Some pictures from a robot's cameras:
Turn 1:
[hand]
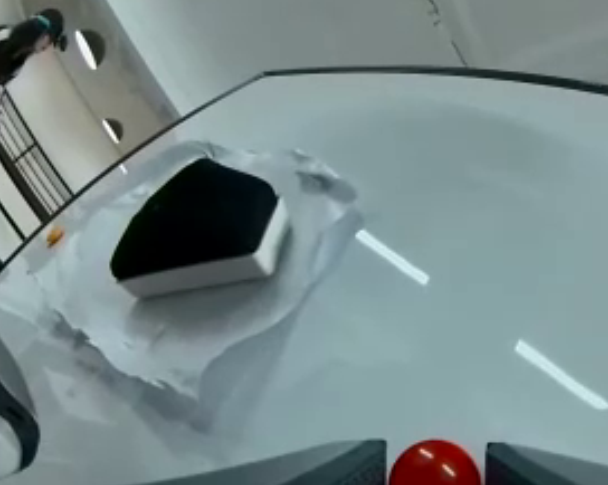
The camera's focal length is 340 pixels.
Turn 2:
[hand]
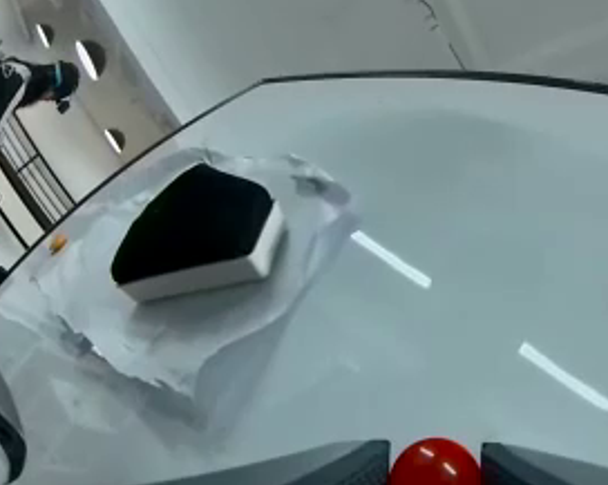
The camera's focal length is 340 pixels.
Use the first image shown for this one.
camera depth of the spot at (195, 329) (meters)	0.191
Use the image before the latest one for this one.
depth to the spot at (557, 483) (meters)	0.049
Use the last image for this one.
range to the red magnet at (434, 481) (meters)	0.087
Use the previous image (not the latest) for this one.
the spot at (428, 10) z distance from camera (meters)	1.583
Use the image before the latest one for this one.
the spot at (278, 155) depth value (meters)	0.309
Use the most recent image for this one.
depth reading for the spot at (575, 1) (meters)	1.357
